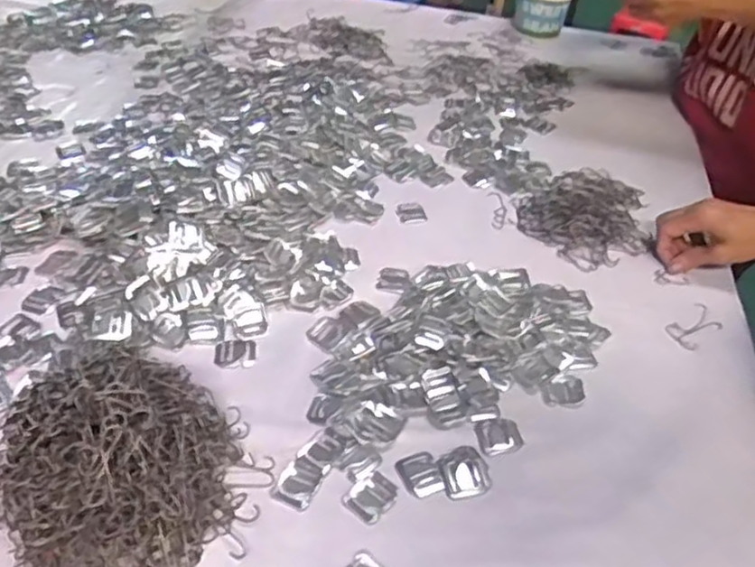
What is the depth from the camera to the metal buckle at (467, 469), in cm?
55.1
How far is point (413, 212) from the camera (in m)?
0.810
